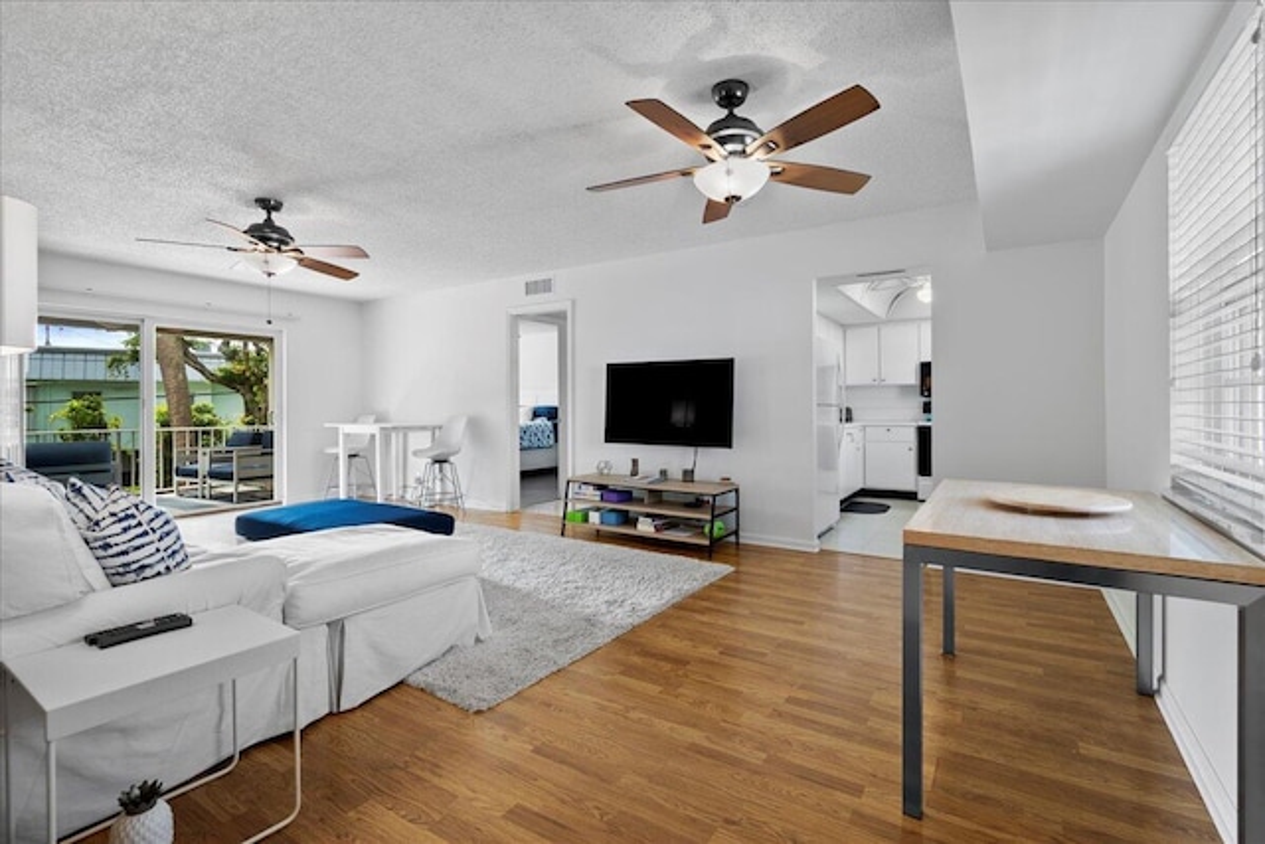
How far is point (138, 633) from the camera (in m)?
1.479
